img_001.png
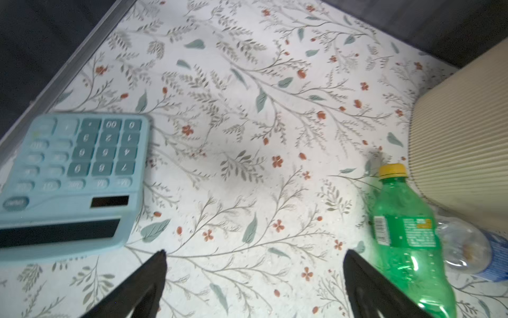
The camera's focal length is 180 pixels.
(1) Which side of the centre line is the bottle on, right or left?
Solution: Right.
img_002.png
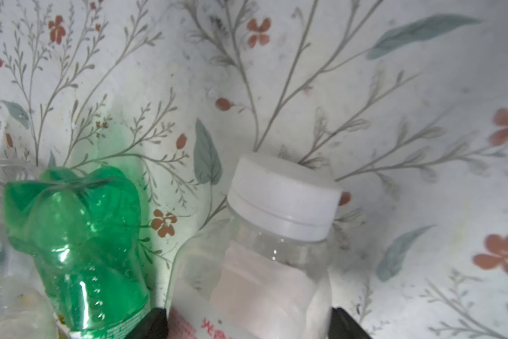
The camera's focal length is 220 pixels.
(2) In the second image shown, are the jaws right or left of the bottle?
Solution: Right.
